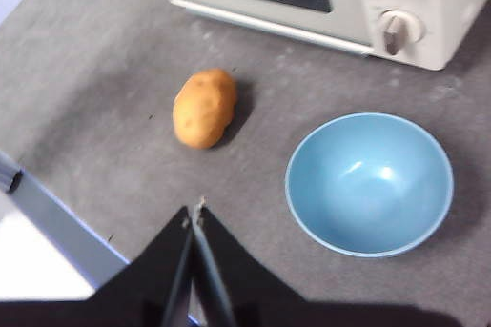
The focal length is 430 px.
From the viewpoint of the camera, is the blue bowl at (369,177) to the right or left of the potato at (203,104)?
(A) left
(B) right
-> (B) right
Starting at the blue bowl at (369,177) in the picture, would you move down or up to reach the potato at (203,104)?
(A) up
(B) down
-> (A) up
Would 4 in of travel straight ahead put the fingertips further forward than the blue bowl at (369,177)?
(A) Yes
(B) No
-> (B) No
